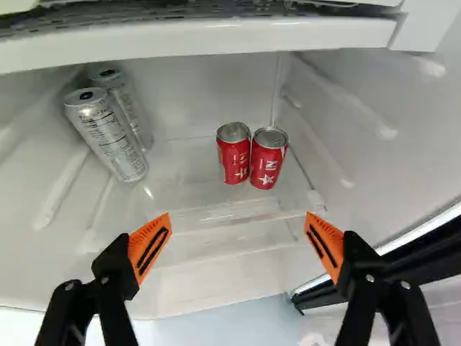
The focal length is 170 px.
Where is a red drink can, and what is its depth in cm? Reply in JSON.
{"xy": [269, 144], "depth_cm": 26.1}
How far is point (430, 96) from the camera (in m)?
0.14
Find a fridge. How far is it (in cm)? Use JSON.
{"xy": [356, 78], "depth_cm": 20.3}
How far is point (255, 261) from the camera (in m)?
0.57
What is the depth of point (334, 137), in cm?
25.4
